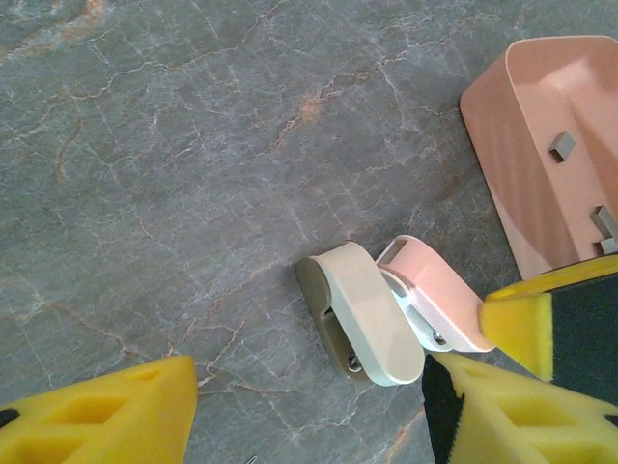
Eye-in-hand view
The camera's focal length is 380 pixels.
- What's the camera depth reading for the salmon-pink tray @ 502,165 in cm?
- I'd estimate 23.0 cm.
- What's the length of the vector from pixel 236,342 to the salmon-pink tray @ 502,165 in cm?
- Around 18.6 cm.
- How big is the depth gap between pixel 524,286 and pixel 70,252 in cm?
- Close to 2.4 cm.
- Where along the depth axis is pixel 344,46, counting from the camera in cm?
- Estimated at 22.8 cm.
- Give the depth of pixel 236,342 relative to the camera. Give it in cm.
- Maybe 16.9 cm.
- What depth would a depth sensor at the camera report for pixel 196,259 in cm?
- Its depth is about 17.0 cm.
